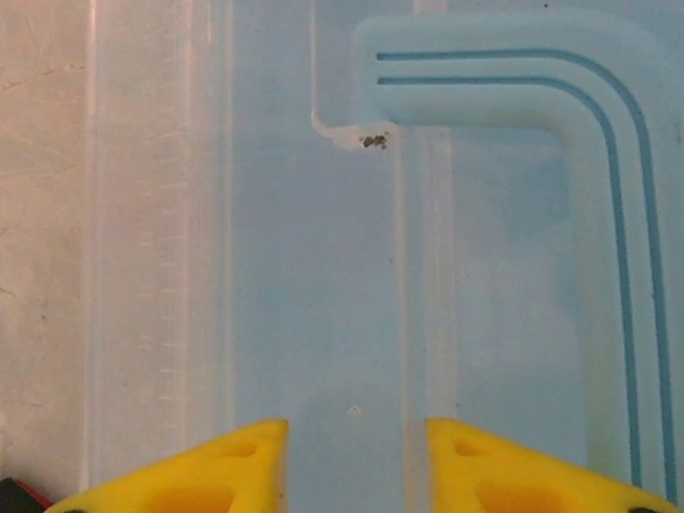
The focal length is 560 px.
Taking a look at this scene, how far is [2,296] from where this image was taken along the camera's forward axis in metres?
0.218

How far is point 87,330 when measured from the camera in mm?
217

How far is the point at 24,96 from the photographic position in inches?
8.64

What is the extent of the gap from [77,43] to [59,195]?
61mm

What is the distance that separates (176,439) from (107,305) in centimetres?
5.7

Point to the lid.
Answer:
[501,255]

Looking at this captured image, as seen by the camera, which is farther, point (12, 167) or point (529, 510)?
point (12, 167)

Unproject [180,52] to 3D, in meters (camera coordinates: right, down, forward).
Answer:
(-0.063, -0.080, 0.218)

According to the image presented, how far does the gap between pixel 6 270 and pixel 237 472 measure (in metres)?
0.185

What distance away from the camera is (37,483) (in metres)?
0.216

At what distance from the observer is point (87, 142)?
0.219 metres

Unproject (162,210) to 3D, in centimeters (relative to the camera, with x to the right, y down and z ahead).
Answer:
(-7.0, -1.8, 21.7)

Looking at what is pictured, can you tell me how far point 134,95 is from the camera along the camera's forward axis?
0.219m

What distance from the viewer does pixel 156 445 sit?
0.705ft

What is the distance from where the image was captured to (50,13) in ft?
0.723

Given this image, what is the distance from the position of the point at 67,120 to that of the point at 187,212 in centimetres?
6.1
